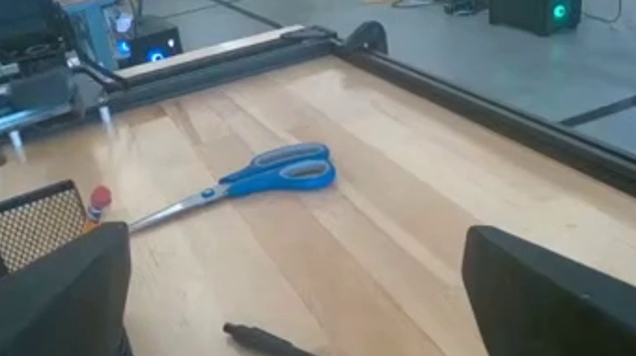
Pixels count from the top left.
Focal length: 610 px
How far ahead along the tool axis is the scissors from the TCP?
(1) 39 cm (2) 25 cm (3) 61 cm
1
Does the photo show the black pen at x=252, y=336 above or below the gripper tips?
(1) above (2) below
2
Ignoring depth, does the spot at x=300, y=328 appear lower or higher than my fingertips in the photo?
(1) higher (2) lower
2
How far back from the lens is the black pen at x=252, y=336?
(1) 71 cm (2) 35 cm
2
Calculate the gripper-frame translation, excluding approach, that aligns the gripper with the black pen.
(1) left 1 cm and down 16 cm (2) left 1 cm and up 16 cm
1
